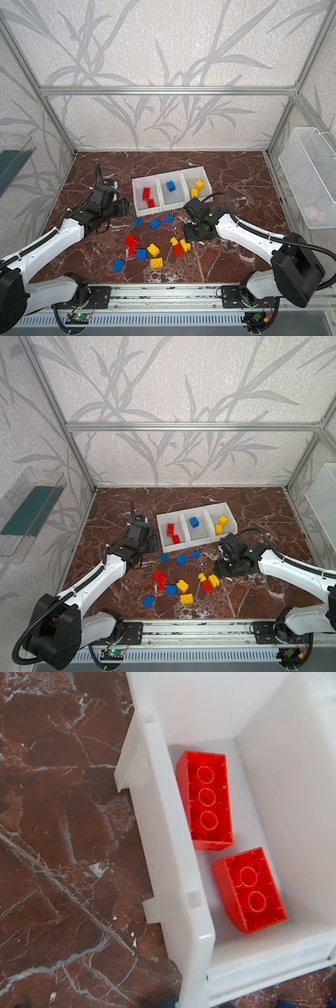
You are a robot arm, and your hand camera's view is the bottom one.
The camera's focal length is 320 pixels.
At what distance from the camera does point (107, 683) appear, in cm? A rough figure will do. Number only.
26

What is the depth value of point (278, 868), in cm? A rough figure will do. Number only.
26

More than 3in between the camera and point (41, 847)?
yes

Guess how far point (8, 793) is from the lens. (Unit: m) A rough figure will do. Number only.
0.21

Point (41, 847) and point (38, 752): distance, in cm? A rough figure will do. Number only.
7

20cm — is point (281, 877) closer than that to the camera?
no

